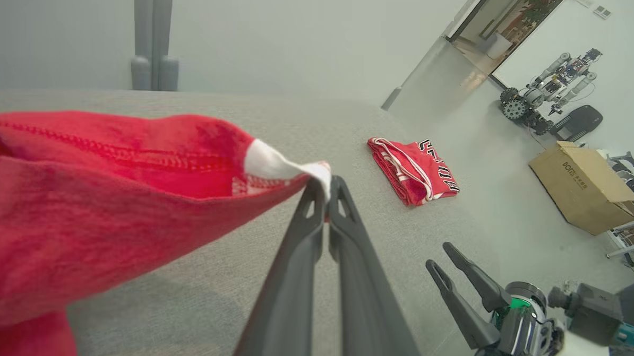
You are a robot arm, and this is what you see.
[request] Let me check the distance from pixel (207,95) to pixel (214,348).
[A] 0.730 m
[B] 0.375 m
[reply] [B] 0.375 m
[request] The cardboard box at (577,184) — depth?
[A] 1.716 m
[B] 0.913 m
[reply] [A] 1.716 m
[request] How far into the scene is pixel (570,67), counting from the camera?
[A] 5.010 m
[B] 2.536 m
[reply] [B] 2.536 m
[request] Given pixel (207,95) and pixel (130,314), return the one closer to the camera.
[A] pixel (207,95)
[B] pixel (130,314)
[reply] [B] pixel (130,314)
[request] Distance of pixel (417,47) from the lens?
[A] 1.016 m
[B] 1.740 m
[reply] [A] 1.016 m
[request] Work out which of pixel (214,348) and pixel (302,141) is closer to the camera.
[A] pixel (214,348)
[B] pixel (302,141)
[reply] [A] pixel (214,348)
